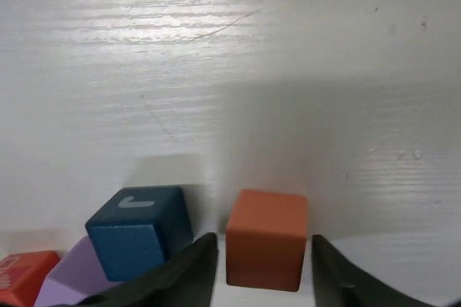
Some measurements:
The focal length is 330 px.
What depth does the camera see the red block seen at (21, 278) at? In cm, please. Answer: 15.3 cm.
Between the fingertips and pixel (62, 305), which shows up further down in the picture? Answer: Pixel (62, 305).
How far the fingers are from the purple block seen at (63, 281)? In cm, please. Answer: 8.8 cm.
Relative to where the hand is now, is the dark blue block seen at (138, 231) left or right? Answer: Left.
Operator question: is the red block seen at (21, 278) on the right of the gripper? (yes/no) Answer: No.
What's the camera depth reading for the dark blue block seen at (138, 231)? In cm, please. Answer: 12.1 cm.
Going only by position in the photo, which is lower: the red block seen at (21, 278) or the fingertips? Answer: The red block seen at (21, 278).
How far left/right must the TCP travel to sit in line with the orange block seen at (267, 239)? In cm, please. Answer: Right: 0.3 cm.
